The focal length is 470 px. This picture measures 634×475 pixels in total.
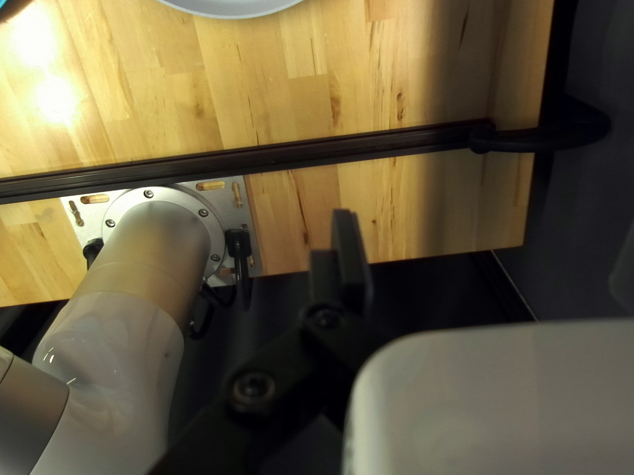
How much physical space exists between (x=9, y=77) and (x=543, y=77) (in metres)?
0.47

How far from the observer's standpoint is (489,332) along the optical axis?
0.261 feet

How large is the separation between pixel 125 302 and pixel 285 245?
207 mm

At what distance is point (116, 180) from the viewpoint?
0.45m

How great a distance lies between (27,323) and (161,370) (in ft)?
1.24

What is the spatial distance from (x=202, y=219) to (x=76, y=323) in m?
0.17

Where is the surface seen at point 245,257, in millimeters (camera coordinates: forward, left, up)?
(493, 76, -21)

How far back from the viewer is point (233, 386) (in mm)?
92

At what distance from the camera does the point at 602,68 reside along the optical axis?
0.47 metres

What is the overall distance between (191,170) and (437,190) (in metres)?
0.25

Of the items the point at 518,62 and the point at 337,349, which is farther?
the point at 518,62

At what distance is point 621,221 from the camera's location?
48.6 centimetres

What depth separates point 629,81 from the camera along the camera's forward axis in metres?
0.44

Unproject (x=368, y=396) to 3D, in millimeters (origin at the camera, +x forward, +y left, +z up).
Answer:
(72, -8, -24)

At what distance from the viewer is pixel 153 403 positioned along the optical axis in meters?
0.29

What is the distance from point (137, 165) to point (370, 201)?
0.765ft

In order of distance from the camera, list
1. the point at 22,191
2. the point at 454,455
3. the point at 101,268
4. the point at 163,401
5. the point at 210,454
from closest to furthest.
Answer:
the point at 454,455
the point at 210,454
the point at 163,401
the point at 101,268
the point at 22,191

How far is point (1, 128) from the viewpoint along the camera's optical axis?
0.42 m

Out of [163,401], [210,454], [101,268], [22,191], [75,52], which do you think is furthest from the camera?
[22,191]

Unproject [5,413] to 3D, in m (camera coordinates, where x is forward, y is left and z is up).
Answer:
(0.220, 0.151, -0.085)

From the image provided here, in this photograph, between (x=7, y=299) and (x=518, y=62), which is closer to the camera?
(x=518, y=62)

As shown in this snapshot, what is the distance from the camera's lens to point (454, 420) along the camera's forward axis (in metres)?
0.07

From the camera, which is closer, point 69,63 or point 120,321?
point 120,321
